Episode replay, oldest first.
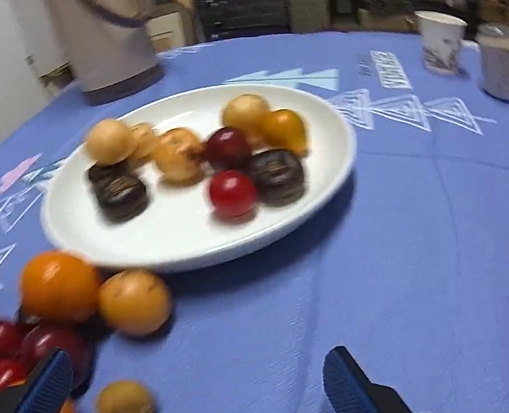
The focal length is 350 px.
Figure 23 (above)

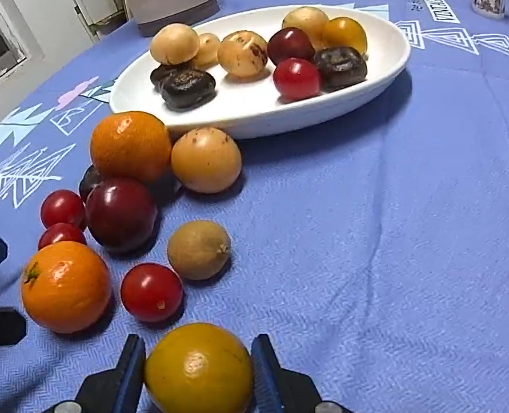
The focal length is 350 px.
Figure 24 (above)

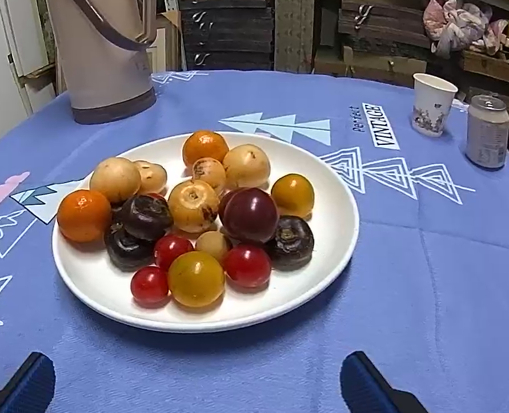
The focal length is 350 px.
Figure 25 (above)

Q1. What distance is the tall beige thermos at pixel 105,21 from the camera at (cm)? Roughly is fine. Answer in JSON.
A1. {"value_cm": 44}

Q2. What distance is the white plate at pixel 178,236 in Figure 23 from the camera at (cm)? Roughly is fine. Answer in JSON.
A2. {"value_cm": 24}

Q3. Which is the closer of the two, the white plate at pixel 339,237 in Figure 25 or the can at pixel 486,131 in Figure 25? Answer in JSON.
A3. {"value": "white plate"}

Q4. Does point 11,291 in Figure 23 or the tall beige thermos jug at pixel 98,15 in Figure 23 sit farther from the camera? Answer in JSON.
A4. {"value": "tall beige thermos jug at pixel 98,15 in Figure 23"}

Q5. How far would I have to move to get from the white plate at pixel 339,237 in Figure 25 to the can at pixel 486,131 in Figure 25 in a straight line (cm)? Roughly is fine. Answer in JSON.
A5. {"value_cm": 31}

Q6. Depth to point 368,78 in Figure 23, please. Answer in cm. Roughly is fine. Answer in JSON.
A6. {"value_cm": 43}

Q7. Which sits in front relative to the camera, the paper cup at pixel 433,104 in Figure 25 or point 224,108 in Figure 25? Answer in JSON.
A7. {"value": "paper cup at pixel 433,104 in Figure 25"}

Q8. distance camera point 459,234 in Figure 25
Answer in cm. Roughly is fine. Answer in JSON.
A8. {"value_cm": 31}

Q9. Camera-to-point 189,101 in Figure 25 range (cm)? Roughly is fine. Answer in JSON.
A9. {"value_cm": 59}

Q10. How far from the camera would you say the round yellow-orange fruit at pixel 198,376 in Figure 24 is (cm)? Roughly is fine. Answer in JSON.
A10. {"value_cm": 9}

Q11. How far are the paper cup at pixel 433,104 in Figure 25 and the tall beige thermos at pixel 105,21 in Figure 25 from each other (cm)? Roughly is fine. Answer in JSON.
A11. {"value_cm": 50}

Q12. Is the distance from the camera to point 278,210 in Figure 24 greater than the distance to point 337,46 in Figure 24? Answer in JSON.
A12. {"value": false}

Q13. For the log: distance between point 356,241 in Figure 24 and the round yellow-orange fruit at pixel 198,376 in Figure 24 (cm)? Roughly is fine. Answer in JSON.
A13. {"value_cm": 10}

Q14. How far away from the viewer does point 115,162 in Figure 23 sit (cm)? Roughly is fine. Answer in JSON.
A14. {"value_cm": 28}

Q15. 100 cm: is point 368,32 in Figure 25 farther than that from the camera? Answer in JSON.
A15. {"value": true}

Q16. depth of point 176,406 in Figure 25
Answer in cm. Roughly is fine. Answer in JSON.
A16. {"value_cm": 18}

